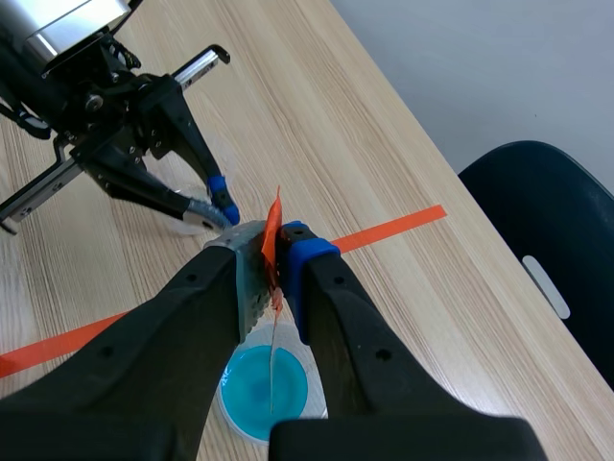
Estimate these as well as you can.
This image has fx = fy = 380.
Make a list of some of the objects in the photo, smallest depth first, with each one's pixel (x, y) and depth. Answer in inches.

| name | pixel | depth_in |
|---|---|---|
| orange tape | [31, 355] | 13.3 |
| clear plastic cup | [243, 395] | 14.2 |
| clear plastic cup | [172, 170] | 18.4 |
| black chair | [543, 204] | 22.6 |

